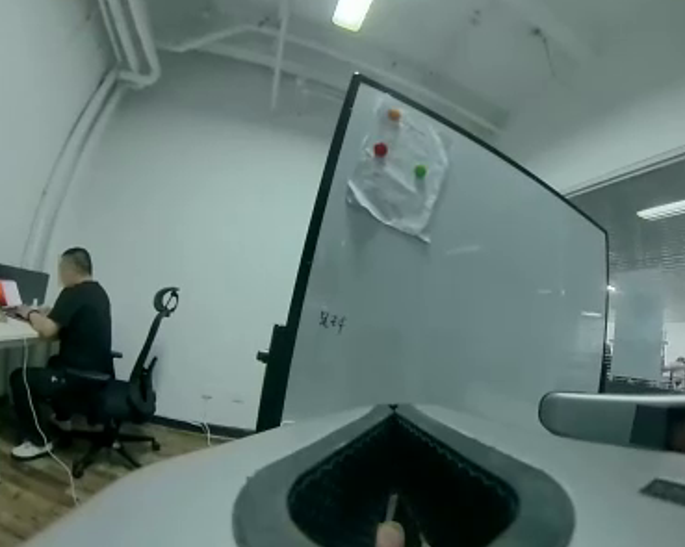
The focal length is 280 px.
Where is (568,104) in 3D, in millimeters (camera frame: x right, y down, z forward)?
(1947, -1539, 1746)

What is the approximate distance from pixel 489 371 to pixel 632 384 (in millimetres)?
1515

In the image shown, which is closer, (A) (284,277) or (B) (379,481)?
(B) (379,481)

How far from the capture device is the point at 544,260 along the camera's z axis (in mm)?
708

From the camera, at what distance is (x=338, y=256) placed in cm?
51.6

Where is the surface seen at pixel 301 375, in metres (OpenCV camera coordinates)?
(-0.074, 0.177, 0.478)

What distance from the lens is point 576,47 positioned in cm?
146.3

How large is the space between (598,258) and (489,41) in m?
2.239

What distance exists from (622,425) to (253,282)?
7.702ft

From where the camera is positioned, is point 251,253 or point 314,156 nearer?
point 251,253

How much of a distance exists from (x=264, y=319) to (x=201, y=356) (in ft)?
1.887

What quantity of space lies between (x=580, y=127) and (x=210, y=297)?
3.325 m

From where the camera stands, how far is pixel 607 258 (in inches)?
34.09

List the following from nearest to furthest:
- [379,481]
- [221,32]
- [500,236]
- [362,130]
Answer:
[379,481] → [362,130] → [500,236] → [221,32]

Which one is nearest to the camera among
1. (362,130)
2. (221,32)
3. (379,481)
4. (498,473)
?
(498,473)

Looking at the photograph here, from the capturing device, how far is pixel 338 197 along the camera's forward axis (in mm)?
526

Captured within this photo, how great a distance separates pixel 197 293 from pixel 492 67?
327.5 centimetres

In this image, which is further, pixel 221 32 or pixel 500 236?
pixel 221 32

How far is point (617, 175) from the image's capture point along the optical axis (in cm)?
132.4

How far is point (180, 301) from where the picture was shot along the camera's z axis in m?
2.081

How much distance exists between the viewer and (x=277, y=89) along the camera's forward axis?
2288 mm

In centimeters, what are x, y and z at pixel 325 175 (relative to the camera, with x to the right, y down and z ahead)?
(-3.5, -18.8, 52.3)

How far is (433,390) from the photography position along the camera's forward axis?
1.809 feet
